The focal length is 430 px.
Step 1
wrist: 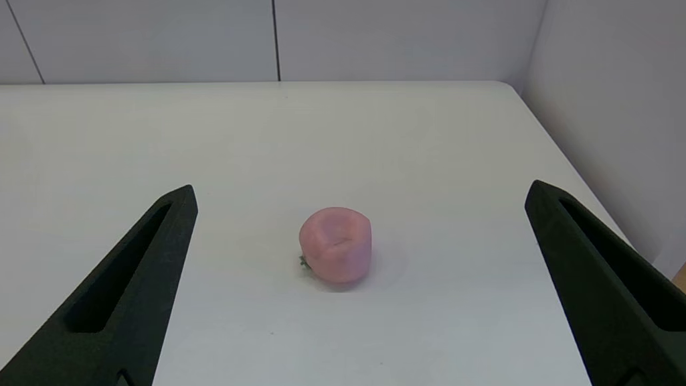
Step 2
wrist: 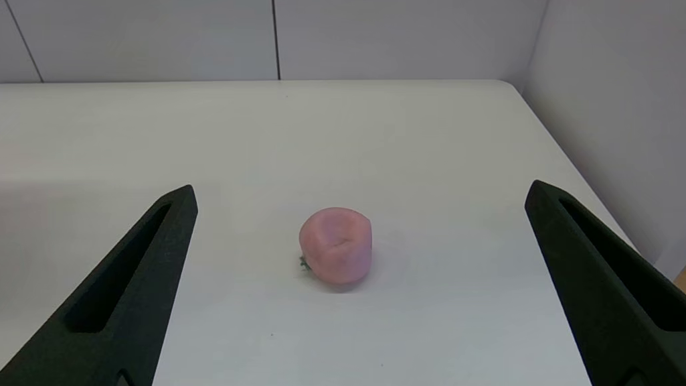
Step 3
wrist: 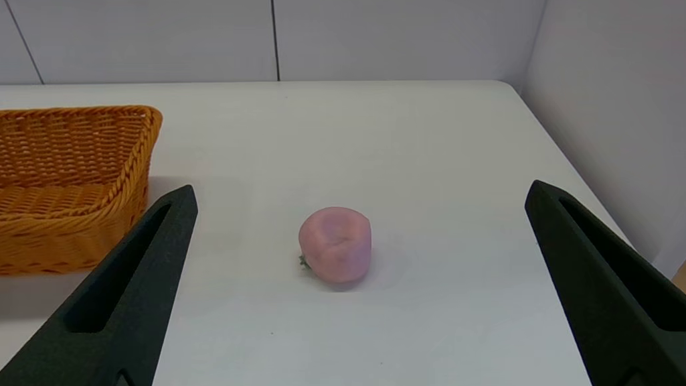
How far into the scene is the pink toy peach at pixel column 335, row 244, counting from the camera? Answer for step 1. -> 0.345 meters
